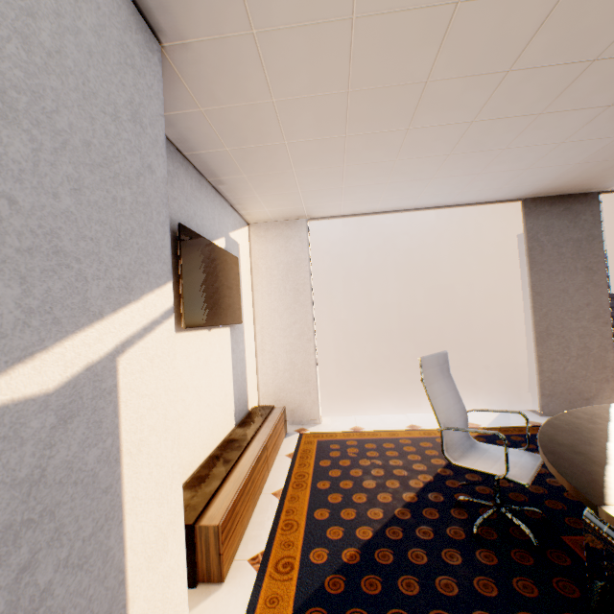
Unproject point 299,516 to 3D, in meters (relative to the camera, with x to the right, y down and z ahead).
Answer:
(-0.06, 1.62, 2.38)

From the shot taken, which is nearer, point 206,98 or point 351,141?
point 206,98

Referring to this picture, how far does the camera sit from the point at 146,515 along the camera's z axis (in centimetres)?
124

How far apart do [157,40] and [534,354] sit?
512 centimetres

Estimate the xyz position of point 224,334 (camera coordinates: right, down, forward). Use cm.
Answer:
(-90, 30, 333)

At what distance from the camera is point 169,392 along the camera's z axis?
4.81 feet

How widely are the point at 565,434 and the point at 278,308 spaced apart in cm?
343

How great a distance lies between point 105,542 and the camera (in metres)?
1.02

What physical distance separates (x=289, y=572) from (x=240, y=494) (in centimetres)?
56

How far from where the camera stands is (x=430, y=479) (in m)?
2.79

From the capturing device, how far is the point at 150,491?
4.18 feet

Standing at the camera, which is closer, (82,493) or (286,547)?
(82,493)

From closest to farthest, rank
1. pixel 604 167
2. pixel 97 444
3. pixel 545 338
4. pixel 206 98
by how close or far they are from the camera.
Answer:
pixel 97 444
pixel 206 98
pixel 604 167
pixel 545 338

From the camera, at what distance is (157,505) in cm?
132

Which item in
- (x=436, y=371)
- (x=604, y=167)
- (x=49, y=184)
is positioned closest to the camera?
(x=49, y=184)

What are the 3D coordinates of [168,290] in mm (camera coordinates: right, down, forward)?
(-686, -83, 1519)

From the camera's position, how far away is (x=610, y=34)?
1703 mm

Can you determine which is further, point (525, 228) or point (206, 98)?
point (525, 228)

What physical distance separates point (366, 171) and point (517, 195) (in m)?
2.43

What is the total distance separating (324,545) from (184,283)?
2.09 m

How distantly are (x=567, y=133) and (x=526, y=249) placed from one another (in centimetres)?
189

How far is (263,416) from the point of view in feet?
12.3

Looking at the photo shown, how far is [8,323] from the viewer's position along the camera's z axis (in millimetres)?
765
